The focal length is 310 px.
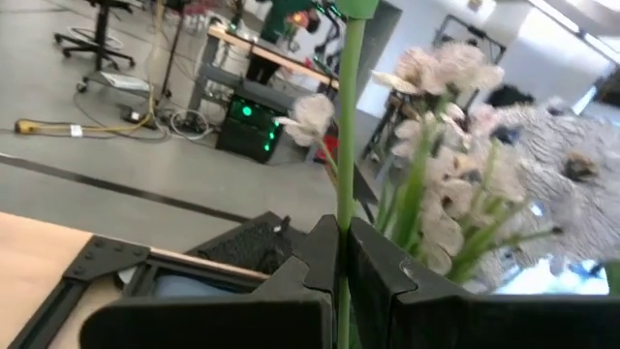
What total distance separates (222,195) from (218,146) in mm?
677

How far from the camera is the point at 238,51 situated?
8.613 feet

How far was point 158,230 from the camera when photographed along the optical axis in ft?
5.142

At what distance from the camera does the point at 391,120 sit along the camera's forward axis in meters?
3.835

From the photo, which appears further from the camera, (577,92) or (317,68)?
(577,92)

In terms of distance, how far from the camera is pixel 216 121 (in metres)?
2.755

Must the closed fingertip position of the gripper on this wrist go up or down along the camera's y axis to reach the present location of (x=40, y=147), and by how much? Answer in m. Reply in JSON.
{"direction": "up", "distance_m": 0.183}

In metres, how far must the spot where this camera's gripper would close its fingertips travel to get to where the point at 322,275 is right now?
0.045

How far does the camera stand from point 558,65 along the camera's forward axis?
4.078 metres

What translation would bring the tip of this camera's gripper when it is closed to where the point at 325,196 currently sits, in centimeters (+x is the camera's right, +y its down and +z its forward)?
(9.2, 14.0, 260.2)

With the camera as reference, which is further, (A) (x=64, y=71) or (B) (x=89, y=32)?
(B) (x=89, y=32)

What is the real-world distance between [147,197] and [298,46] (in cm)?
200.2

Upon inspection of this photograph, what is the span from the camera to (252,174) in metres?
2.494

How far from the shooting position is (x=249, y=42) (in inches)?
95.73

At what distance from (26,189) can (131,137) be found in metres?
0.823

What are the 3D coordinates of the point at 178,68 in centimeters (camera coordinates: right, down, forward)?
(-140.2, -114.1, 325.5)

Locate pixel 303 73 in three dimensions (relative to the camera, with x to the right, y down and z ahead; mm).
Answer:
(-77, -856, 2569)

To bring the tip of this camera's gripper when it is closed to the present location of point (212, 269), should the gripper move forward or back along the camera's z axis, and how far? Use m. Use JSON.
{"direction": "forward", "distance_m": 0.266}

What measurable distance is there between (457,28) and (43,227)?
4.818 meters

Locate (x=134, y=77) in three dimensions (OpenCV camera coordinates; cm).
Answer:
(-160.7, -90.4, 279.6)

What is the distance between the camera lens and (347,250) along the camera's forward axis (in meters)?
0.090

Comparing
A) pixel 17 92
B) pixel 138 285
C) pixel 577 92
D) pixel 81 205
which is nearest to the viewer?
pixel 138 285

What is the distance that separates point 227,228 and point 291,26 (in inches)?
78.47

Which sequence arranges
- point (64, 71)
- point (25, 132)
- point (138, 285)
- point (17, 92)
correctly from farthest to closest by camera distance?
point (64, 71) > point (17, 92) > point (25, 132) > point (138, 285)

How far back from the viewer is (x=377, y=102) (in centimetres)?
480.3

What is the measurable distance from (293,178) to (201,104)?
102.1 cm

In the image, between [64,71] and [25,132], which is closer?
[25,132]
